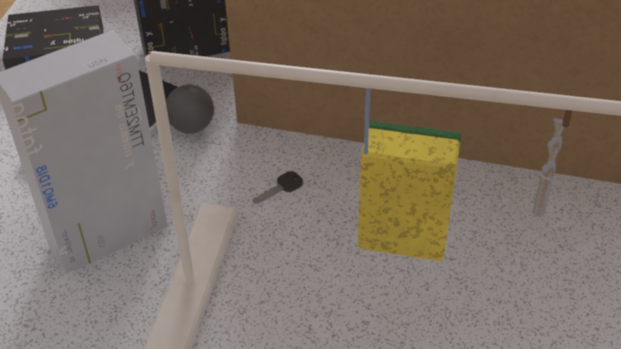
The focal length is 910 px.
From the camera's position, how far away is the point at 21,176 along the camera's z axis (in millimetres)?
764

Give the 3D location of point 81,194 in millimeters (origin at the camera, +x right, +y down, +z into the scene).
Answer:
(-164, 15, 647)

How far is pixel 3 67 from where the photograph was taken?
0.87m

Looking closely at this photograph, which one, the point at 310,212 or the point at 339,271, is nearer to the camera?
the point at 339,271

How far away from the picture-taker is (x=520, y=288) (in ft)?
2.20

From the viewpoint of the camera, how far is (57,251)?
2.222 feet

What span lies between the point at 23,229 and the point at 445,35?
14.39 inches

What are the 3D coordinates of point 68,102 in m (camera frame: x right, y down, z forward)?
(-0.158, -0.047, 0.593)

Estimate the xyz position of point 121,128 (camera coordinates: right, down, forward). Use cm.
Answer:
(-13.2, -3.2, 63.2)

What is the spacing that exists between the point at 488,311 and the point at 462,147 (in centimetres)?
16.3

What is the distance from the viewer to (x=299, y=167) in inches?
30.21

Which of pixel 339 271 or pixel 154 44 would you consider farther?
pixel 154 44

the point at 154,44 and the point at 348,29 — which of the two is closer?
the point at 348,29

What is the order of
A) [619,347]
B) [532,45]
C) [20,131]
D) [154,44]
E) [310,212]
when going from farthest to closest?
[154,44], [310,212], [532,45], [619,347], [20,131]

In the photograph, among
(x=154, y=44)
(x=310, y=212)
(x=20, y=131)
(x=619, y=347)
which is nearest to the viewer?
(x=20, y=131)

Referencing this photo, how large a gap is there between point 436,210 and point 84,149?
24.6cm

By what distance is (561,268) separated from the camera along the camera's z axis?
684 millimetres

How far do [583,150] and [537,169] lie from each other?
0.143 ft

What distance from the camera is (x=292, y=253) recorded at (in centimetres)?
69.9

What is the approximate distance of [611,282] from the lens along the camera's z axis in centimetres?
67.3

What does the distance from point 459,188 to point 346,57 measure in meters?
0.14

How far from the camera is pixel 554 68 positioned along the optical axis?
0.69 m

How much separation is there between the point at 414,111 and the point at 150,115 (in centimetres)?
23.6
